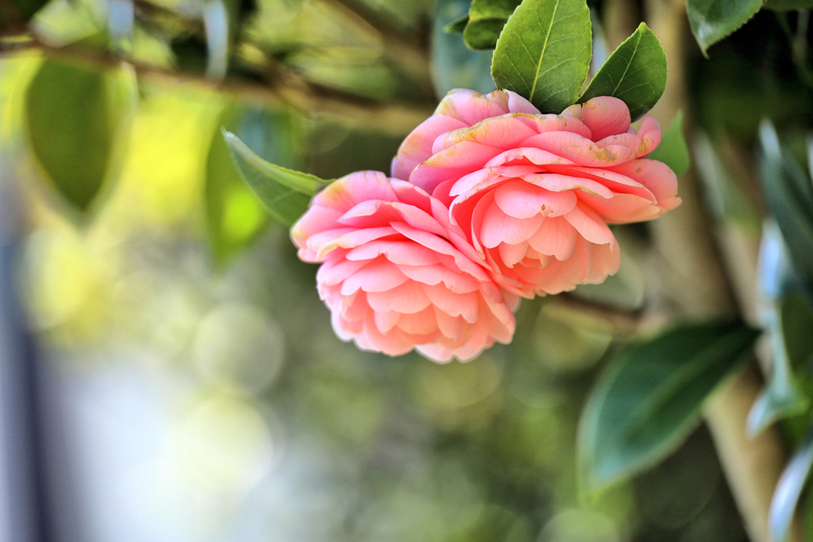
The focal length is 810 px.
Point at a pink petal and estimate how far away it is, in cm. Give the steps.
Location: (580, 148)
Endpoints: (525, 140), (634, 158)
Span in pixels = sqrt((634 - 525)^2 + (158 - 140)^2) = 110 px
True span ≈ 3.4 cm
Depth = focal length * true span / span in pixels = 810 * 3.4 / 110 = 25.0 cm
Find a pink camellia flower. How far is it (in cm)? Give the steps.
Location: (539, 182)
Endpoints: (400, 153), (676, 206)
Span in pixels = sqrt((676 - 400)^2 + (206 - 153)^2) = 281 px
True span ≈ 9.1 cm
Depth = focal length * true span / span in pixels = 810 * 9.1 / 281 = 26.2 cm
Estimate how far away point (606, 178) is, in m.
0.252
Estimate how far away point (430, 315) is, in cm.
29.8
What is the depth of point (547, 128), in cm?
25.3
